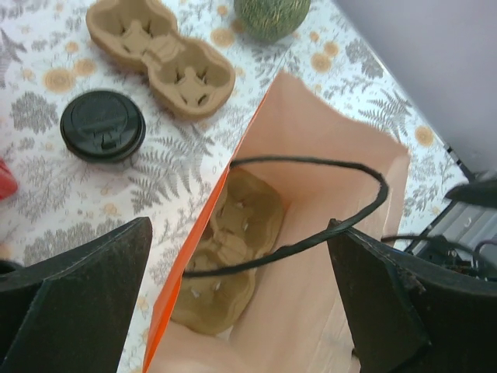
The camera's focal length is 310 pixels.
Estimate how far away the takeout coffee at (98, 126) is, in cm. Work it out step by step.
Actual span ≈ 8.9 cm
Edge pixels: (60, 126), (145, 126)
Span in the image = 145 − 60 = 85 px
Depth = focal length × actual span / span in the image = 310 × 8.9 / 85 = 32.5 cm
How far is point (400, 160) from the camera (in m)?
0.243
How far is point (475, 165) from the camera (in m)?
0.597
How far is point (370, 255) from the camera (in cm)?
10.2
